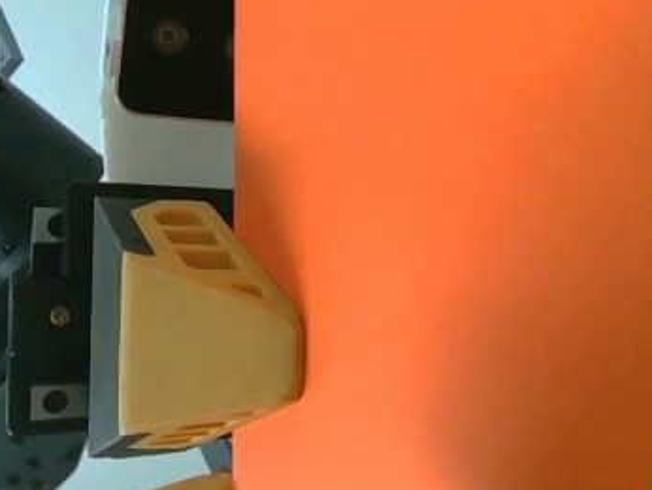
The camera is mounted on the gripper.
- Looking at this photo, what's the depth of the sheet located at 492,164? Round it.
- approximately 3 in
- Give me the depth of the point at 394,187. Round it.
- approximately 4 in
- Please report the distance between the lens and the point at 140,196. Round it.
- approximately 7 in
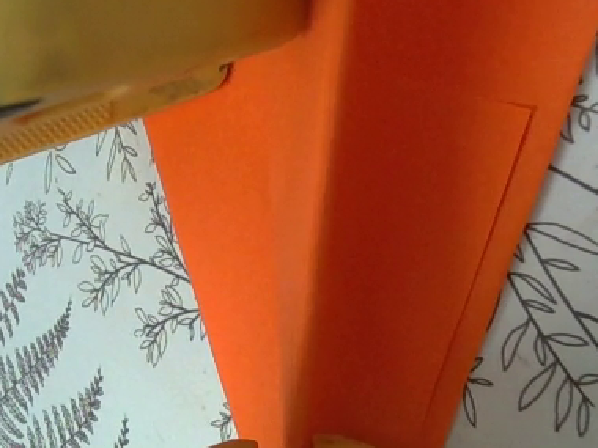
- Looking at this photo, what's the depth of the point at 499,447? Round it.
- approximately 3 in
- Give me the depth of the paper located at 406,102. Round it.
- approximately 3 in
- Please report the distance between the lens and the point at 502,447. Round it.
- approximately 3 in
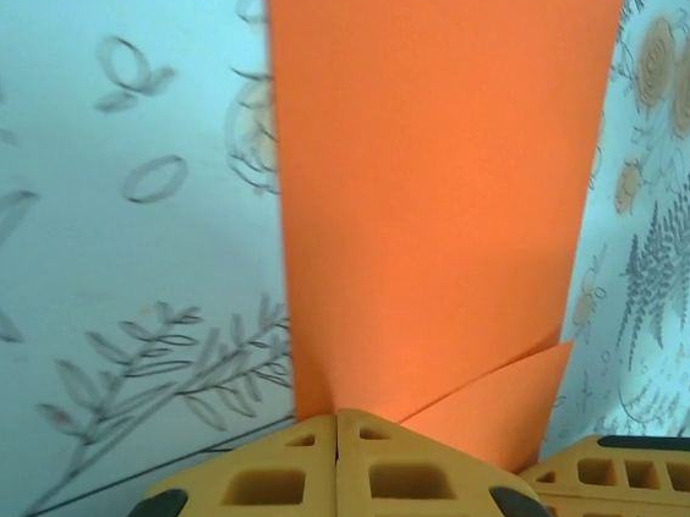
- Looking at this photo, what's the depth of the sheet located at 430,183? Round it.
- approximately 4 in
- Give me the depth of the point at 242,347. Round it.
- approximately 3 in
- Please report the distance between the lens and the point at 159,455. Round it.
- approximately 3 in
